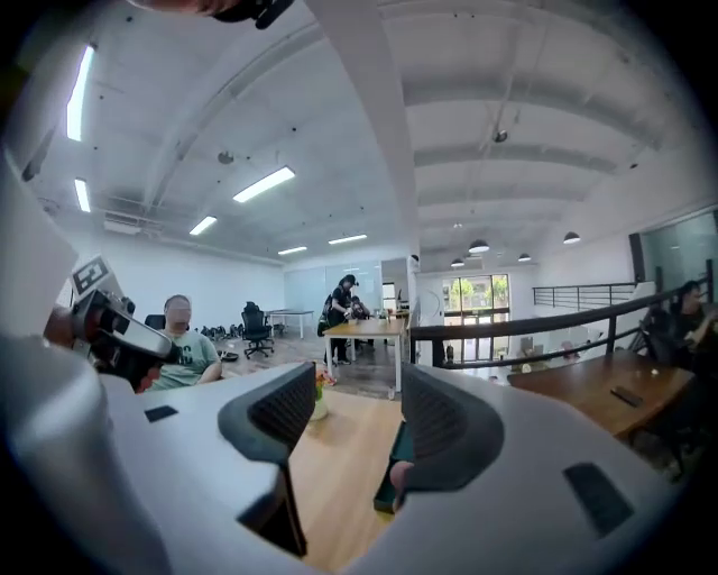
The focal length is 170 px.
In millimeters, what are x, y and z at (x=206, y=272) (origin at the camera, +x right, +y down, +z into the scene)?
(-4733, -386, 4159)

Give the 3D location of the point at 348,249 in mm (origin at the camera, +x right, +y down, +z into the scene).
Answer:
(-410, -1238, 5880)

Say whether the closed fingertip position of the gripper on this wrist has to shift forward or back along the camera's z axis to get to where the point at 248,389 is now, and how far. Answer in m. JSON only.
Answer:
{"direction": "back", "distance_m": 0.054}

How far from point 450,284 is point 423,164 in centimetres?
465.4

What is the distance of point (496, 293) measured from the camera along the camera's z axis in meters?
5.157

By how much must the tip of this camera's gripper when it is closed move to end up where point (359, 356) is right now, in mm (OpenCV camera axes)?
(0, 1383, 3112)

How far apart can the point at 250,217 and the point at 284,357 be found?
159.23 inches

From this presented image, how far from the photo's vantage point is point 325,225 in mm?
5348

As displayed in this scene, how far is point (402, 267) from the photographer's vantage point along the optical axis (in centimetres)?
550.9

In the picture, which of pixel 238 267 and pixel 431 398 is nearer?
pixel 431 398

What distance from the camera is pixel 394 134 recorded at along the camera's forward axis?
0.822 metres

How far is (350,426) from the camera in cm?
50.4

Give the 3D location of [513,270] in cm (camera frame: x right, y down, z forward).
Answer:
(556.9, -53.4, 487.0)

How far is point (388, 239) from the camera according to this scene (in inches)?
217.45

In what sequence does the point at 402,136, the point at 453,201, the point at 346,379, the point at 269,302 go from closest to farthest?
the point at 402,136 < the point at 346,379 < the point at 453,201 < the point at 269,302

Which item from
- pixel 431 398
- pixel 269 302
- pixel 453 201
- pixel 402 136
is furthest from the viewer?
pixel 269 302

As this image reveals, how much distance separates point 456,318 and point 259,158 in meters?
7.437

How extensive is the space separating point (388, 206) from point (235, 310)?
588.9 centimetres

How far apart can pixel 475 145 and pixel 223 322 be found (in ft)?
25.605

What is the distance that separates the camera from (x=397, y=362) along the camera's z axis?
72.46 inches

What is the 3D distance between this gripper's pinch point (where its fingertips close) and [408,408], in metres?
0.046

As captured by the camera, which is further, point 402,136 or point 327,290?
point 327,290

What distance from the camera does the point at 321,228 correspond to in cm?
554.8

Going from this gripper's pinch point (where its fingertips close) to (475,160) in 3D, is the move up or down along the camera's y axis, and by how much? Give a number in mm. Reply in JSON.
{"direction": "up", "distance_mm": 2400}

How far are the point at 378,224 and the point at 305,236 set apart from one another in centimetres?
267.5

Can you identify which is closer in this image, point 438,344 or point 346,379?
point 438,344

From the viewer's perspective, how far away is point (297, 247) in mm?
5737
